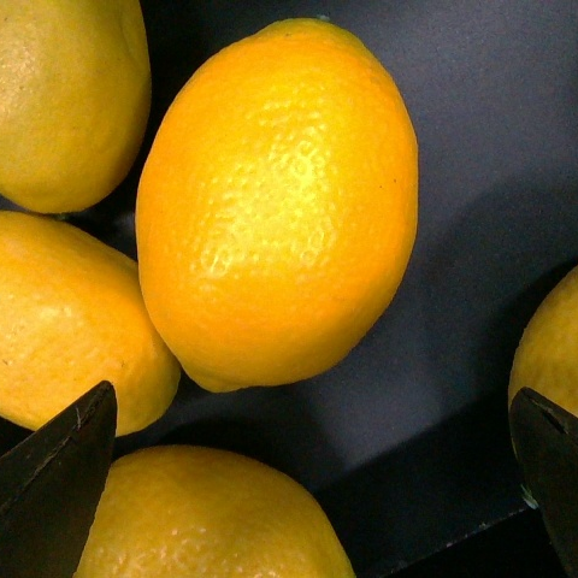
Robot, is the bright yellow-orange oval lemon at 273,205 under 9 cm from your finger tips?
Yes
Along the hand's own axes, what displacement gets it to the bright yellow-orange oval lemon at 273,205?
Left: 0.8 cm, then up: 4.0 cm, then forward: 0.8 cm
